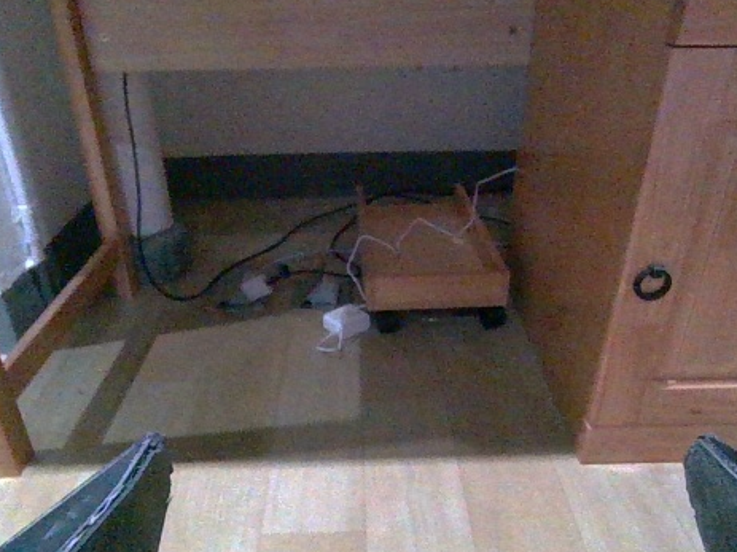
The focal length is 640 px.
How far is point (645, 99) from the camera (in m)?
0.651
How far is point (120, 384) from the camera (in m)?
1.006
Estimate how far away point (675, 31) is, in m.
0.590
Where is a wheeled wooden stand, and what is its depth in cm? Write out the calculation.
Position in the image: (460, 283)
Opposite edges: (360, 262), (500, 256)
Span in the image = sqrt((500 - 360)^2 + (262 - 256)^2) = 140 px
Physical span: about 26.8 cm
Distance = focal length * physical span / span in the image = 640 * 26.8 / 140 = 122.5 cm
